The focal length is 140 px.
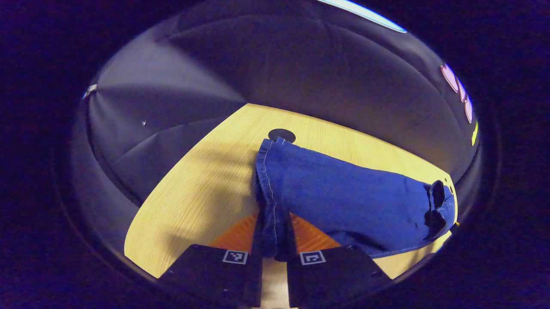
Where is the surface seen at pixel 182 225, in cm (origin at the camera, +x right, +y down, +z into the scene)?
(-11.2, 9.4, 12.0)

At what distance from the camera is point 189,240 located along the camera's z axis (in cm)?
10.7

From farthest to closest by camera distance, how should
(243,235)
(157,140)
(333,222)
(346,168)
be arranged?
(157,140), (346,168), (333,222), (243,235)

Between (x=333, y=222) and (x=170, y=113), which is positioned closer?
(x=333, y=222)

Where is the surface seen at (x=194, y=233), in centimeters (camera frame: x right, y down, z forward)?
(-9.4, 10.1, 11.6)

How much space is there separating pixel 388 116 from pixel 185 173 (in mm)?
441

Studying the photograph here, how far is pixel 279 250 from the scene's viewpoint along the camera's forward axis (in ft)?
0.354

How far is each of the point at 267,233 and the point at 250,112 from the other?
1.000 feet

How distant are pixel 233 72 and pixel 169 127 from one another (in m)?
0.255

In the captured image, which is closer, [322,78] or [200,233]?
[200,233]

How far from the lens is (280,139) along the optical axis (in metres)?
0.235

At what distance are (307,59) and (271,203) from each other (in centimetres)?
28.7

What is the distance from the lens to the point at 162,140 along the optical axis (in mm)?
314

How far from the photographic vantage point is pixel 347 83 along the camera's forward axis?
21.6 cm

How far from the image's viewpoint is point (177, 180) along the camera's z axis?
166mm

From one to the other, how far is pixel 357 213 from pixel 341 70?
28.3 cm

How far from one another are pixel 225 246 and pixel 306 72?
12.86 inches

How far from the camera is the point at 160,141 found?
30.9 cm

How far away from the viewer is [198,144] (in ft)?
0.744

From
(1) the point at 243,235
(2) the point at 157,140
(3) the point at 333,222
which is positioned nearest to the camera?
(1) the point at 243,235

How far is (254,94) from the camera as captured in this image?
32.3 cm

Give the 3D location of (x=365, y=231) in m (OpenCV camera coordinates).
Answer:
(0.119, 0.111, 0.124)

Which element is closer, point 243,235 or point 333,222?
point 243,235
